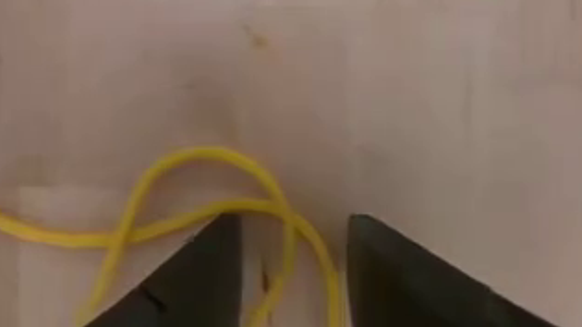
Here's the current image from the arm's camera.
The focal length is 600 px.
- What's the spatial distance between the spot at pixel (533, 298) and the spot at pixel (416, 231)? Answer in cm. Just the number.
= 2.6
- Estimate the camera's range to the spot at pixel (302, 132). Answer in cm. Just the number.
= 10.6
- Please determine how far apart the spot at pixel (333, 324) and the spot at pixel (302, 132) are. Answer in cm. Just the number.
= 3.6
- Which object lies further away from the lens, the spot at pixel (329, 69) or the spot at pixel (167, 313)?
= spot at pixel (329, 69)
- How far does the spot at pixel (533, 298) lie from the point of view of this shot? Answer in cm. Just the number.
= 11.5
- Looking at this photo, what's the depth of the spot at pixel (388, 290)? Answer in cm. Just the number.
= 8.5
